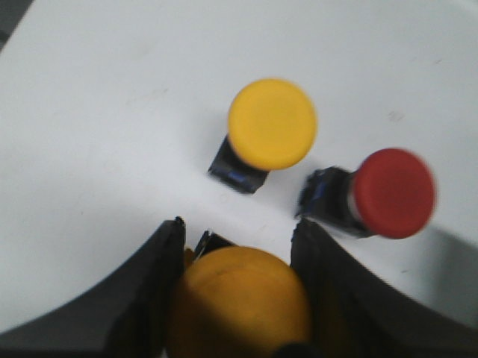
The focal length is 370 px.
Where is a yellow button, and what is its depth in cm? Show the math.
Location: (272, 118)
Edge pixels: (272, 78), (272, 169)
Size in the image = 169 − 78 = 91 px
Real size ≈ 3.8 cm
Depth = focal length × real size ÷ size in the image = 370 × 3.8 ÷ 91 = 15.5 cm
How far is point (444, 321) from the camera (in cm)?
7.1
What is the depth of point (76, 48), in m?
0.219
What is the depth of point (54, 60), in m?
0.215
